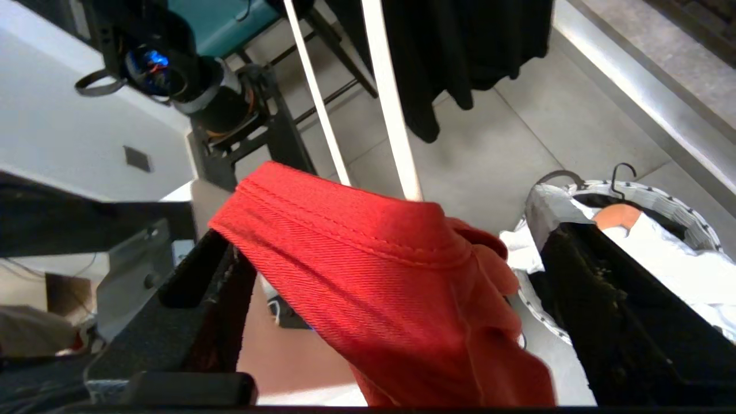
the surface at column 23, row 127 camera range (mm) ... 1106
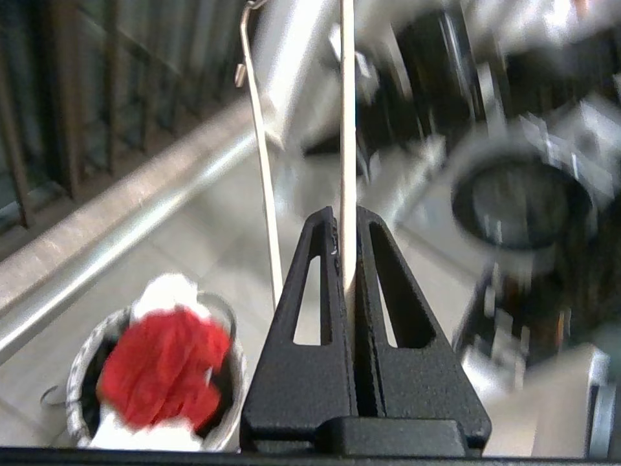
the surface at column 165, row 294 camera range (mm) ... 978
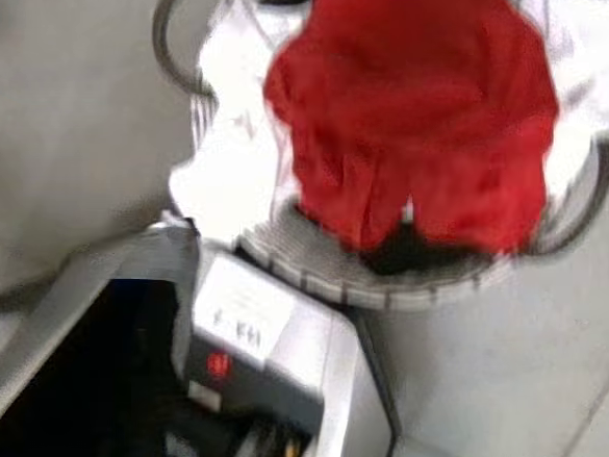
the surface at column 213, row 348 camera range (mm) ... 774
